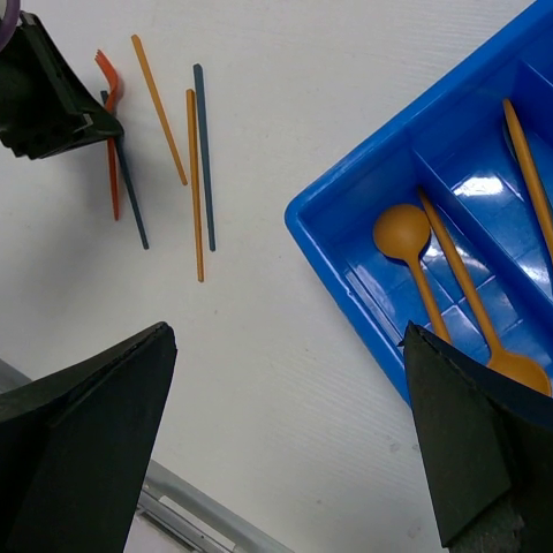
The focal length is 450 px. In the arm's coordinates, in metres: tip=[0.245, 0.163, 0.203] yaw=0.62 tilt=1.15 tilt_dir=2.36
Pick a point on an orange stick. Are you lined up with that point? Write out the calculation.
Orange stick: pixel (538, 196)
Where the gripper would land if it went straight down: (365, 357)
Error right in the picture ≈ 0.104 m
Error up in the picture ≈ 0.104 m
Picture right, in the arm's axes = (cos(yaw), sin(yaw)) = (cos(0.62), sin(0.62)) = (0.814, 0.581)
Picture up, in the arm's axes = (-sin(yaw), cos(yaw)) = (-0.581, 0.814)
Move = error right × picture right + error up × picture up = 0.104 × (0.814, 0.581) + 0.104 × (-0.581, 0.814) = (0.024, 0.145) m
New position = tip + move = (0.245, 0.163) + (0.024, 0.145) = (0.269, 0.308) m
Distance to move = √(0.024² + 0.145²) = 0.147 m
Lined up (within 0.02 m)? 0.147 ≥ 0.02, so no
